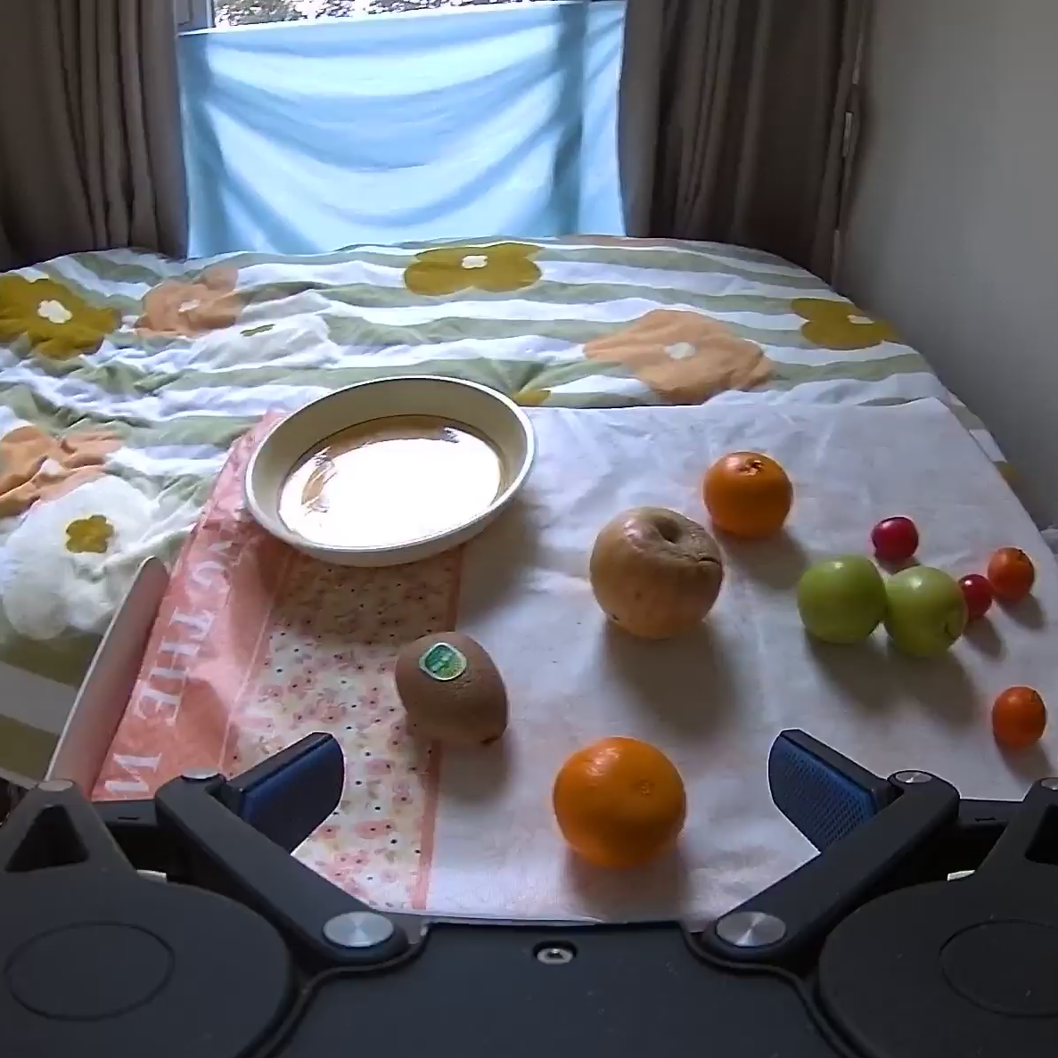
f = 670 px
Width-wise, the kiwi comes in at five centimetres.
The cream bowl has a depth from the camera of forty-nine centimetres.
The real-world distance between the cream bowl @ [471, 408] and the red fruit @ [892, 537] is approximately thirty-two centimetres.
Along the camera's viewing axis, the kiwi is thirty-one centimetres out.
